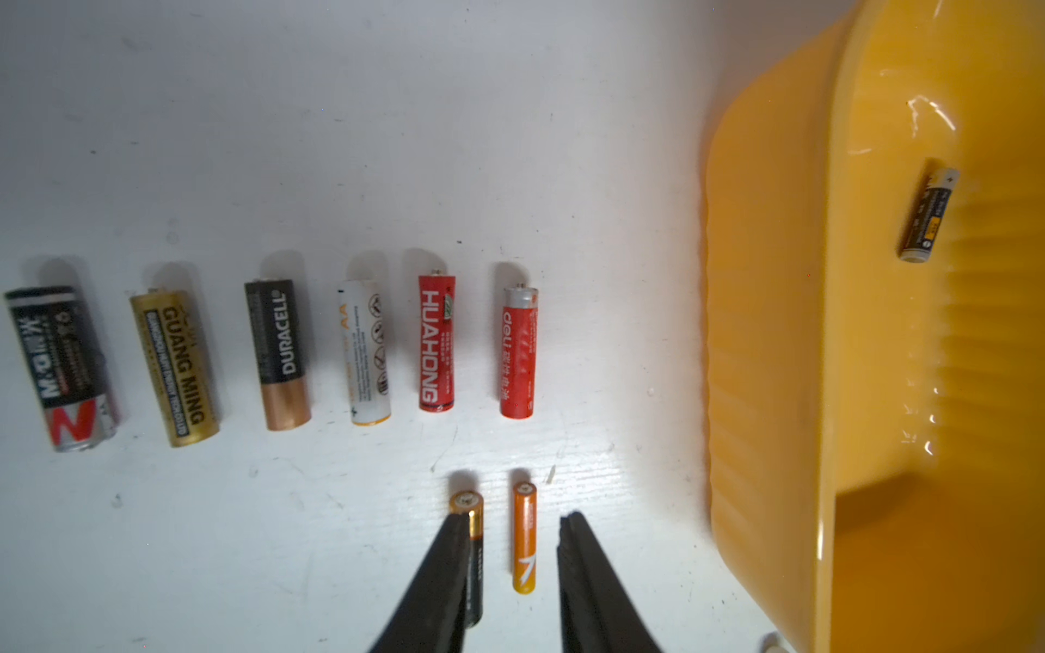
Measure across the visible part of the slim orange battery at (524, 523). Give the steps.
Physical size ≈ 4.5 cm
Edges: (524, 481), (524, 595)
Size in pixels = 595 - 481 = 114 px
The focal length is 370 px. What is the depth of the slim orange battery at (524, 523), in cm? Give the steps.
Depth = focal length · physical size / size in pixels = 370 · 4.5 / 114 = 14.6 cm
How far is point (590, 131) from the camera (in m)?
0.145
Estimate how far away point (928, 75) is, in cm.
16.7
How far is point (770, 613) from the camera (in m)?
0.138
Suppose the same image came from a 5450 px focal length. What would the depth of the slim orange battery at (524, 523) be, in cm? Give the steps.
Depth = focal length · physical size / size in pixels = 5450 · 4.5 / 114 = 215.1 cm
